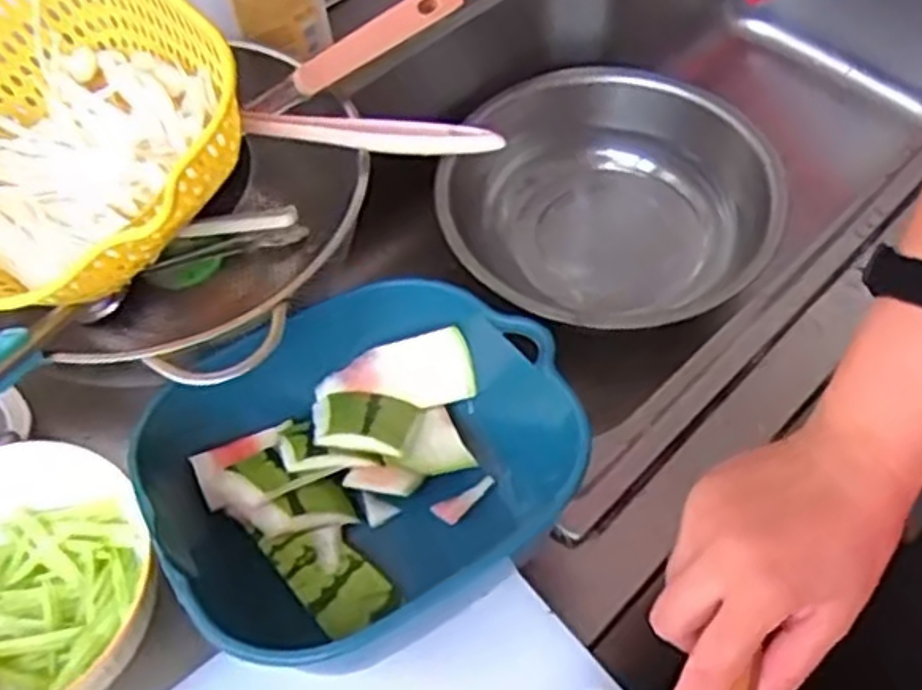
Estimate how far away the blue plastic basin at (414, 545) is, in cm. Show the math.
Endpoints: (161, 569), (553, 344)
True span ≈ 24.8 cm
Span in pixels = √((553 - 161)² + (569 - 344)²) = 452 px
Focal length ≈ 930 px
Depth = focal length · true span / span in pixels = 930 · 24.8 / 452 = 51.0 cm
